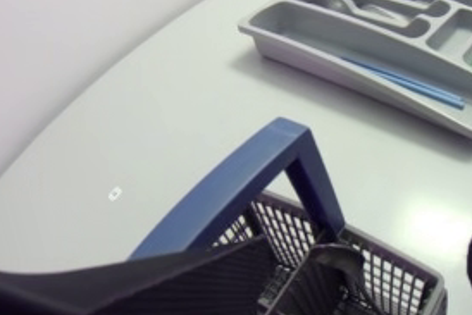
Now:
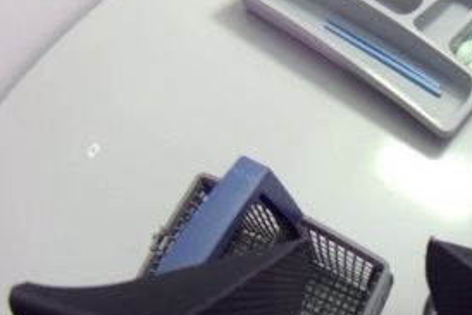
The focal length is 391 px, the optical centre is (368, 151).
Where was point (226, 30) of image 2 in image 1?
[245, 75]
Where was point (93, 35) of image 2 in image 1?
[110, 92]
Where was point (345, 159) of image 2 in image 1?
[380, 174]
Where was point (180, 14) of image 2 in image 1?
[196, 67]
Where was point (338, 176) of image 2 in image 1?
[376, 190]
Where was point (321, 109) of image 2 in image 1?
[349, 132]
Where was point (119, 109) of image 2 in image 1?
[142, 154]
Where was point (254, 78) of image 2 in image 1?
[278, 113]
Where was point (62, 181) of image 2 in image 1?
[83, 226]
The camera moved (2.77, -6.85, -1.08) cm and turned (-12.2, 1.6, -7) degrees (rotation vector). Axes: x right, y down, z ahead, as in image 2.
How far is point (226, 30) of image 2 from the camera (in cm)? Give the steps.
Match in image 1: (245, 75)
Lens distortion: too large to triangulate
Estimated depth ≈ 48.6 cm
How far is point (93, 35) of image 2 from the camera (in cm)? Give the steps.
Match in image 1: (110, 92)
Lens distortion: too large to triangulate
Estimated depth ≈ 48.3 cm
